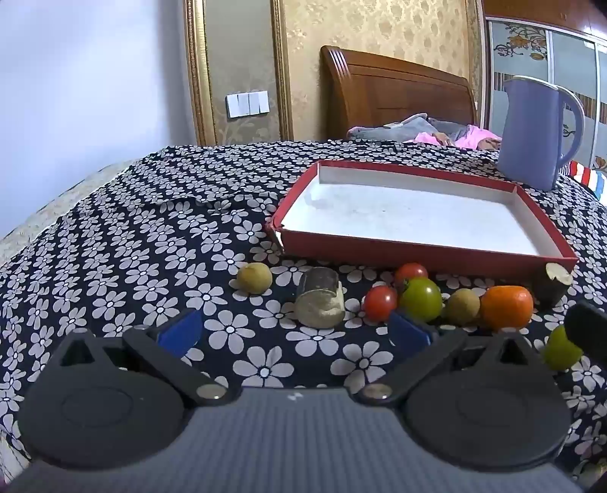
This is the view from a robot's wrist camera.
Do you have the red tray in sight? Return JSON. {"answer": true}
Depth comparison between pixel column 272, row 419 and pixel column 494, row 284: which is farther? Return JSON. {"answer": "pixel column 494, row 284"}
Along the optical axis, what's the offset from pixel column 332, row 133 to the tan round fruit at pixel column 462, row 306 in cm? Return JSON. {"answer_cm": -107.1}
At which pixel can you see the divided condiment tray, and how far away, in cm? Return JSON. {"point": null, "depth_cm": null}
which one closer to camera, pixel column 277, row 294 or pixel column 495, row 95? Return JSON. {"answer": "pixel column 277, row 294"}
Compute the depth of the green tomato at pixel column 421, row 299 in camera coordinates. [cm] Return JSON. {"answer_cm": 17.7}
